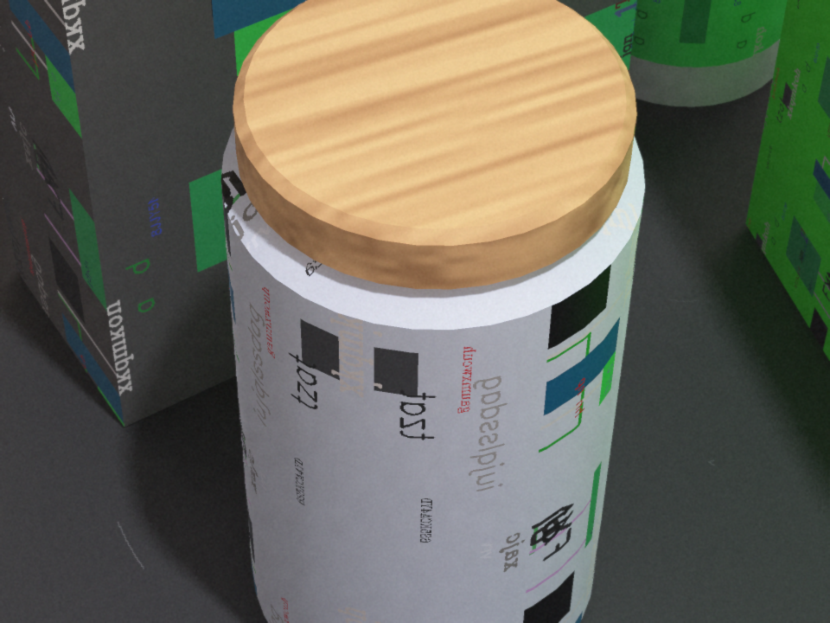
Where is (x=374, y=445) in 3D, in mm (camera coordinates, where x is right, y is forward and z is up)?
(-8, 394, -25)

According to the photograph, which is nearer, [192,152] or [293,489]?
[293,489]

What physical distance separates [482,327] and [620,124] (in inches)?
1.73

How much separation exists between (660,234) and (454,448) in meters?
0.19

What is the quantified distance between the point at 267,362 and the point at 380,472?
0.03 metres

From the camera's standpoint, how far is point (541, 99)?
37.7 cm

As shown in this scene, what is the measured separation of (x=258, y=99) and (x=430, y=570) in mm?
106

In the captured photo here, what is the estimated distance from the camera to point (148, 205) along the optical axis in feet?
1.54

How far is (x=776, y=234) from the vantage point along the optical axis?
54.8cm

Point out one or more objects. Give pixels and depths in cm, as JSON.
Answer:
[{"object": "jar", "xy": [429, 305], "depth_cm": 36.7}]

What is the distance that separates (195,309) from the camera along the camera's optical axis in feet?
1.65

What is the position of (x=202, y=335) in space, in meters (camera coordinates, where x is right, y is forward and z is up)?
(-0.052, 0.511, -0.006)

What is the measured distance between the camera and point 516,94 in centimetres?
37.8

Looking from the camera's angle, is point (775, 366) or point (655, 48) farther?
point (655, 48)

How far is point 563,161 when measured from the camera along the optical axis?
0.37 metres

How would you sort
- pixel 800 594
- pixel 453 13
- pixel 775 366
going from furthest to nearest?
pixel 775 366
pixel 800 594
pixel 453 13

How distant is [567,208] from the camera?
361mm

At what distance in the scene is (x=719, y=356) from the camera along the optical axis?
537 mm
